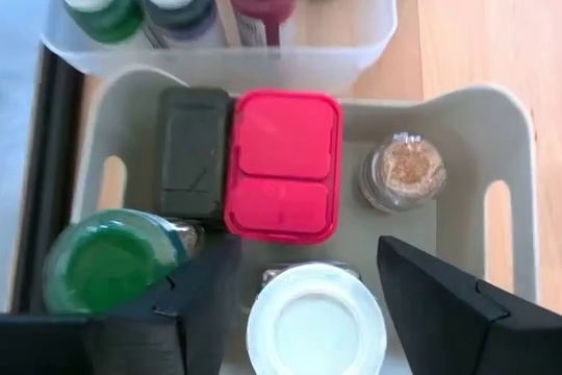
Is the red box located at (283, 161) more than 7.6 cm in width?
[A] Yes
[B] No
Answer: B
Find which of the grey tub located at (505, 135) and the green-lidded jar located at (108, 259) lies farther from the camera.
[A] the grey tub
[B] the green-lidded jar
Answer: A
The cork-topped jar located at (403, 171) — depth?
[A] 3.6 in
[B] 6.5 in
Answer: B
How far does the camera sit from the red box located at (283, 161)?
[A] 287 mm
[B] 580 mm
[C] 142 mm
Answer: C
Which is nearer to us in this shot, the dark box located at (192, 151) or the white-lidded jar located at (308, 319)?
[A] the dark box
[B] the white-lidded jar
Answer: B
